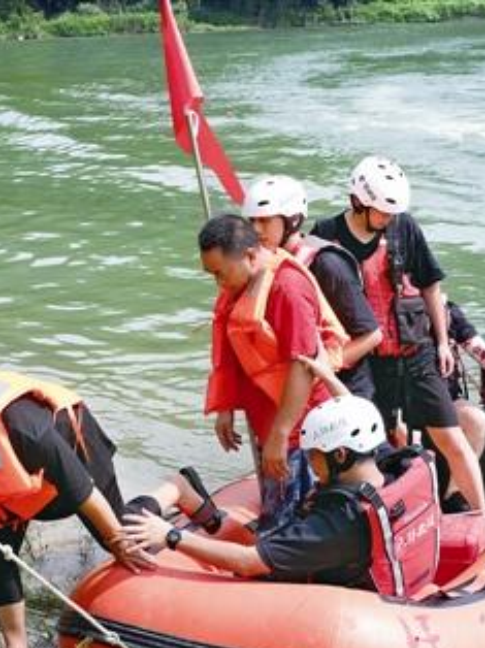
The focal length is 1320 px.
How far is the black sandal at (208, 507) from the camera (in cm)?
502.3
